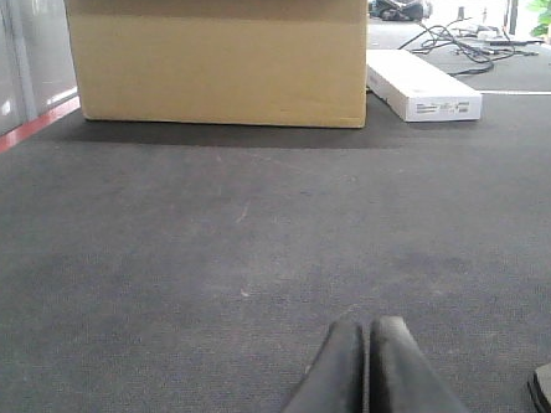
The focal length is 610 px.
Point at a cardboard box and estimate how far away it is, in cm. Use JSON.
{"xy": [179, 41], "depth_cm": 95.0}
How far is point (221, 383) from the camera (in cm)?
39.5
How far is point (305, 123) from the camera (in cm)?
100.9
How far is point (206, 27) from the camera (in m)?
0.943
